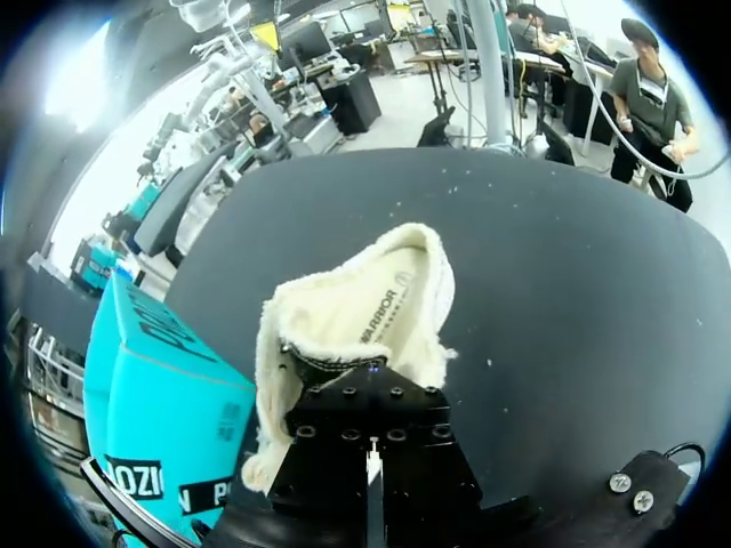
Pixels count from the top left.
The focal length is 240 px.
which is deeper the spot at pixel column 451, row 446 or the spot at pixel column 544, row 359 spot at pixel column 544, row 359
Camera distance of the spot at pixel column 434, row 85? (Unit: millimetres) 963
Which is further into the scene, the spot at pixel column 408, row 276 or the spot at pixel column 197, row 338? spot at pixel column 197, row 338
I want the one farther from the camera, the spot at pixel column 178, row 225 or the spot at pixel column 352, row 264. spot at pixel column 178, row 225
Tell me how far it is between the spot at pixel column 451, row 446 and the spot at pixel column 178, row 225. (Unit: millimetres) 1223
